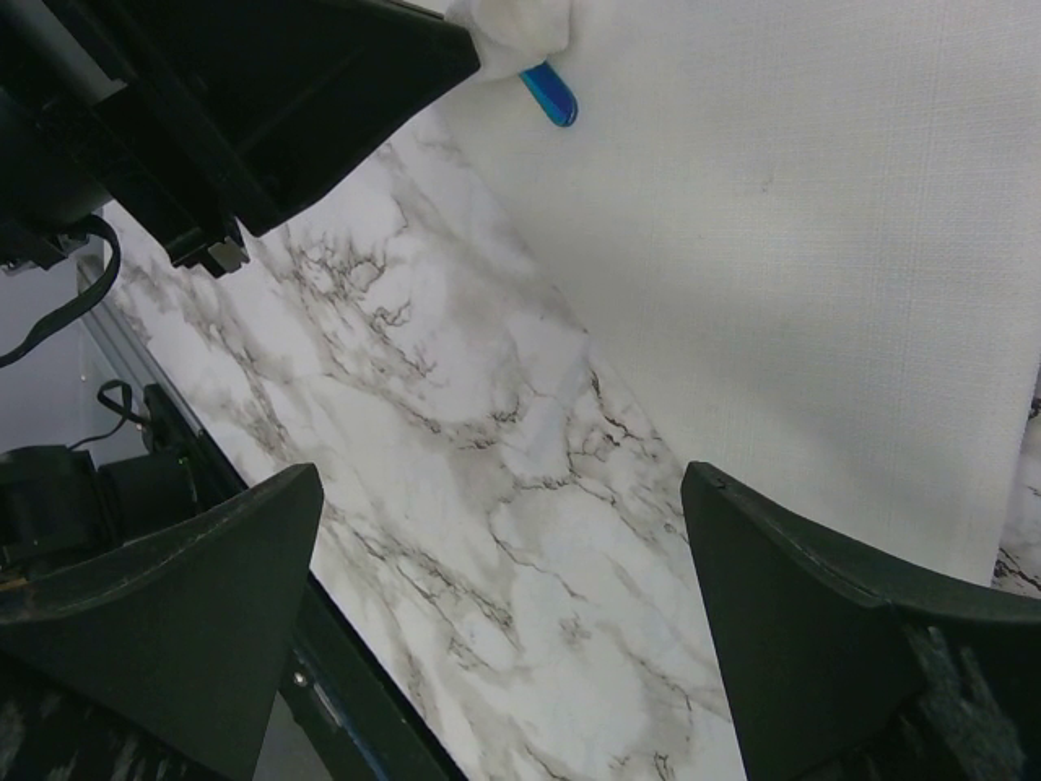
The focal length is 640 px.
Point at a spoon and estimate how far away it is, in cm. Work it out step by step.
Location: (550, 93)
Edges: (533, 67), (573, 123)
Apparent size = √((573 − 533)² + (123 − 67)²) = 69 px
Physical size ≈ 2.4 cm
Distance = focal length × physical size / apparent size = 640 × 2.4 / 69 = 22.3 cm
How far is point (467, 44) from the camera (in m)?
0.190
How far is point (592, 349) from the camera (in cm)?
23.4
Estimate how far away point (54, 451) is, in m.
0.441
